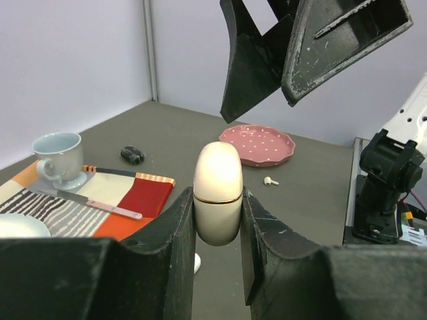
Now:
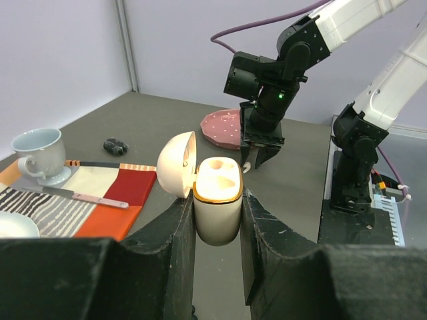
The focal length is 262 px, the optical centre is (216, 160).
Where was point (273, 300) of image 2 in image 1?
on the gripper
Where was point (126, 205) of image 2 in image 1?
[140, 216]
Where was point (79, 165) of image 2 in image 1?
[95, 171]
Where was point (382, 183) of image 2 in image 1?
[409, 213]
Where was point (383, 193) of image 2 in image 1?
[409, 223]
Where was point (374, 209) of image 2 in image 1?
[401, 240]
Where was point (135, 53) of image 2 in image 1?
[157, 63]
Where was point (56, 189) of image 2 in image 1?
[71, 193]
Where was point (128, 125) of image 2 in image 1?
[146, 134]
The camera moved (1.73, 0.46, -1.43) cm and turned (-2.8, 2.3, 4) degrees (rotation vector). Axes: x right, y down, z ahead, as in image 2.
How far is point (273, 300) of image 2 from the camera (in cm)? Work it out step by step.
In image 1: it moves with the camera, so can't triangulate
Depth ~ 6.1 cm
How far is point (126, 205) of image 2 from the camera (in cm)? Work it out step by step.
In image 1: (140, 216)
Lens distortion: small
With the camera's turn undone = (140, 216) rotated by (2.8, -2.3, -4) degrees = (133, 209)
Parallax in x = 133 - 126 = 7 px, too small to triangulate
Depth ~ 47.4 cm
